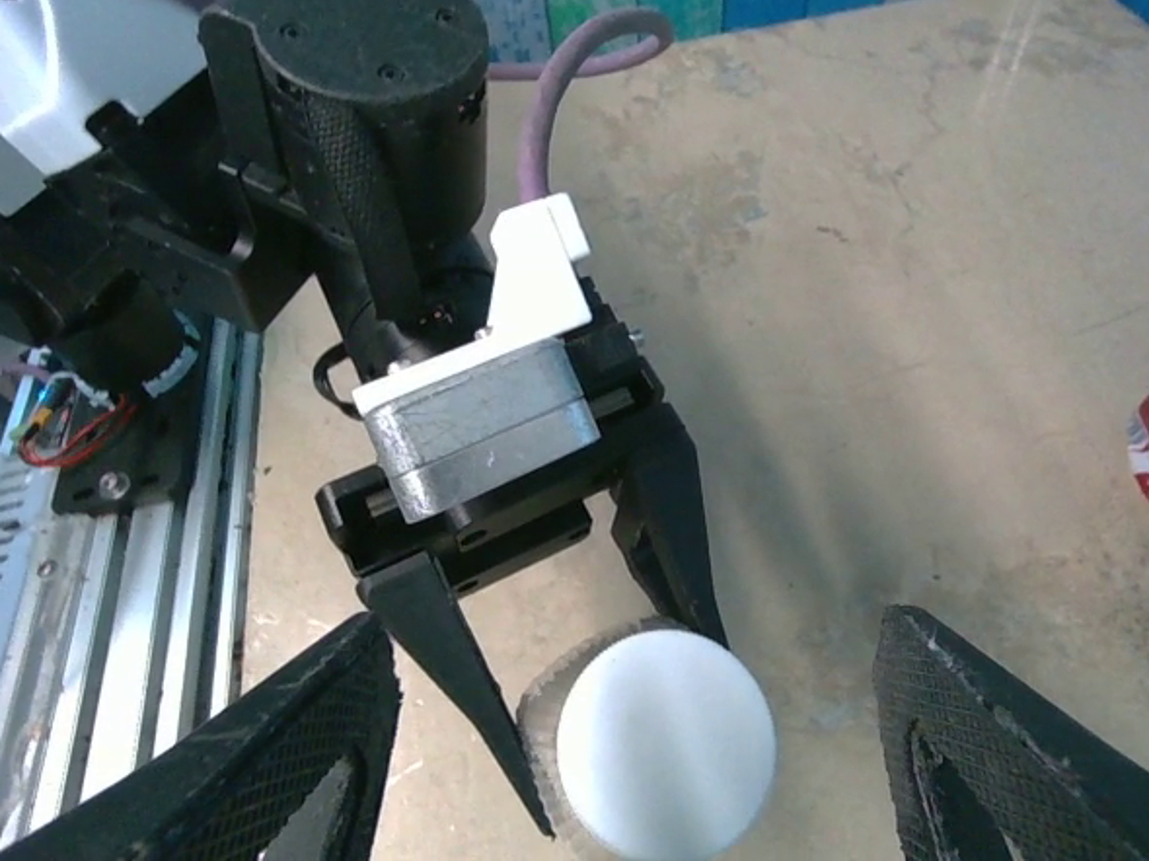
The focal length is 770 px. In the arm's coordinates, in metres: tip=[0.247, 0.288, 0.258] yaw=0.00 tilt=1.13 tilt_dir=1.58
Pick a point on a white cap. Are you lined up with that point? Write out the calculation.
White cap: at (665, 739)
Where the gripper would land if lowered straight down: (644, 735)
Gap right in the image ≈ 0.003 m
Gap up in the image ≈ -0.001 m
Image right, in the arm's axes = (cos(yaw), sin(yaw)) = (cos(0.00), sin(0.00)) = (1.000, 0.000)
Image up, in the arm's axes = (-sin(yaw), cos(yaw)) = (0.000, 1.000)
Move = gap right × image right + gap up × image up = 0.003 × (1.000, 0.000) + (-0.001) × (0.000, 1.000) = (0.003, -0.001) m
Target = tip + move = (0.247, 0.288) + (0.003, -0.001) = (0.250, 0.287) m
Length of the move = √(0.003² + (-0.001)²) = 0.003 m
Lined up (within 0.02 m)? 0.003 < 0.02, so yes
